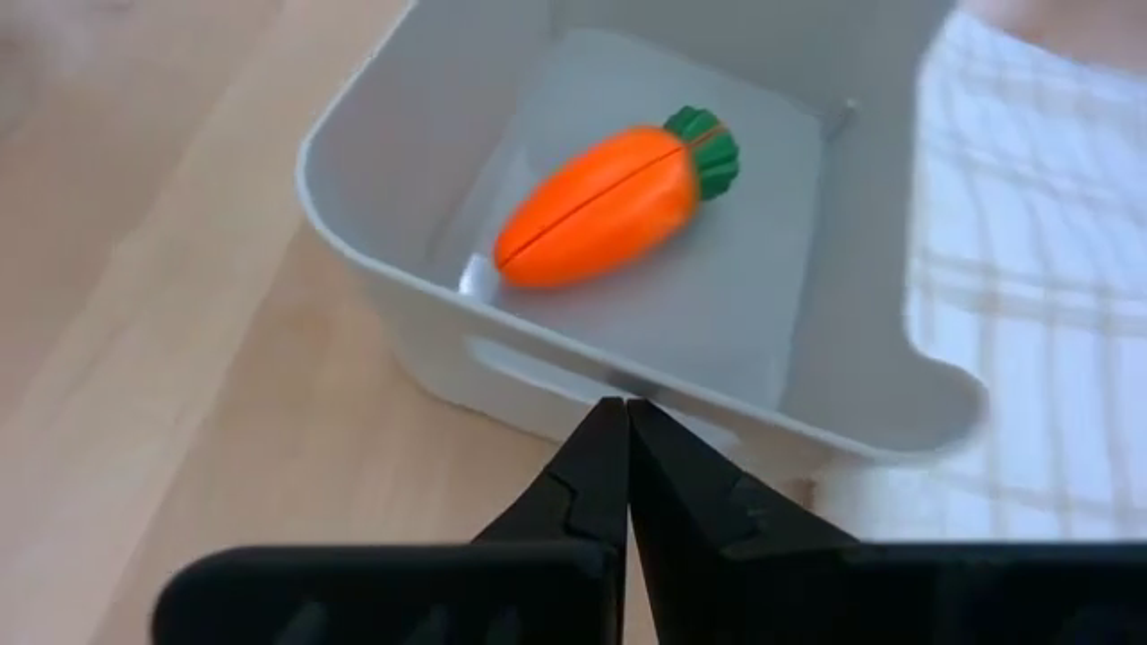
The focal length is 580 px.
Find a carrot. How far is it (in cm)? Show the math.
Pixel: (606, 208)
Endpoints: (583, 153), (645, 251)
Apparent size = sqrt((645 - 583)^2 + (251 - 153)^2) = 116 px
Actual size ≈ 3.6 cm
Depth = focal length * actual size / apparent size = 580 * 3.6 / 116 = 18.0 cm
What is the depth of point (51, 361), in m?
0.160
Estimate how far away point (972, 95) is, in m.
0.256
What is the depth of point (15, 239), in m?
0.173
